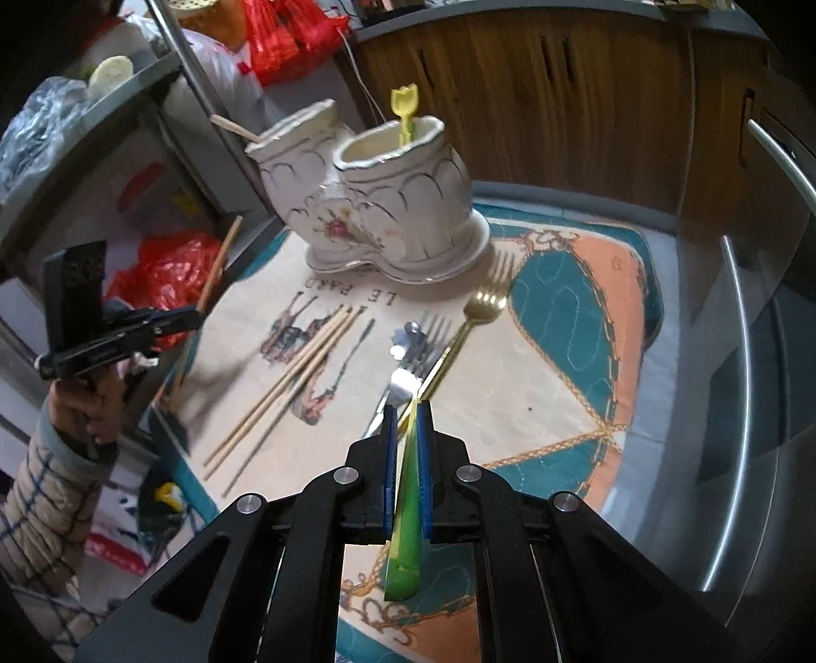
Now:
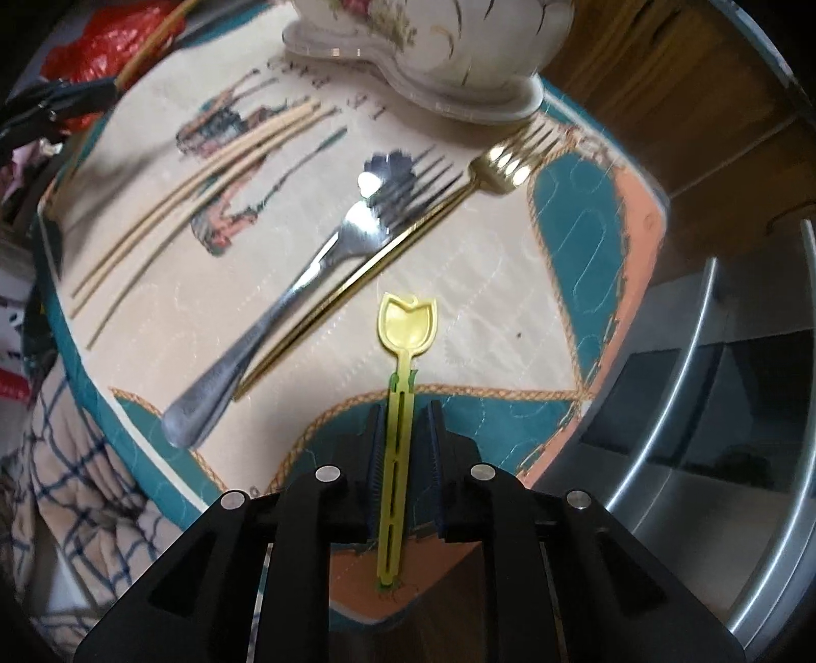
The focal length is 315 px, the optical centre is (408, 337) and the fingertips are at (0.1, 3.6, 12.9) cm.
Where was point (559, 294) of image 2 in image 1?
[555, 365]
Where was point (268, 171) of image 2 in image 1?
[333, 363]
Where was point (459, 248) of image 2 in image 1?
[470, 370]
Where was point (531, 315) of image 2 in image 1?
[535, 391]
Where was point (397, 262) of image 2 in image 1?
[433, 396]
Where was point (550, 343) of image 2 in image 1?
[559, 404]
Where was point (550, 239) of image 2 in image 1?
[534, 331]
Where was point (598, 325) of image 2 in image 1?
[600, 370]
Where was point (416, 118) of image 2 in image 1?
[416, 293]
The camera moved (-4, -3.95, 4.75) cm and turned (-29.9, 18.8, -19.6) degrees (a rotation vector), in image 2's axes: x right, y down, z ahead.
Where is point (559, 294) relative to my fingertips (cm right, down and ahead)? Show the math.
Same point in image 1: (555, 365)
Lens distortion: small
Without the rotation = (555, 365) rotated by (29.9, -18.8, 19.6) degrees = (458, 230)
Parallax in x = 458 - 559 = -101 px
Pixels from centre = 458 - 408 = 50 px
Depth = (focal length · move right - pixels from centre · move ahead) / parallax = (315 · (-4) - 50 · 4.75) / (-101) = (-1260 - 237.5) / (-101) = -1497.5 / (-101) = 14.8 cm
Right of the camera ≈ 7.7 cm
Down from the camera ≈ -2.2 cm
Offset = (right, down, depth) - fingertips = (7.7, -2.2, 14.8) - (0.1, 3.6, 12.9) = (7.6, -5.8, 1.9) cm
Would the fingertips close on that exact spot? no
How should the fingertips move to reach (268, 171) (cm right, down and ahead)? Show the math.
Same point in image 1: (333, 363)
Lens distortion: too large to triangulate
Estimated depth ≈ 13.5 cm
Right of the camera ≈ -7.3 cm
Down from the camera ≈ -8.6 cm
Offset = (right, down, depth) - fingertips = (-7.3, -8.6, 13.5) - (0.1, 3.6, 12.9) = (-7.4, -12.2, 0.6) cm
Would the fingertips close on that exact spot? no
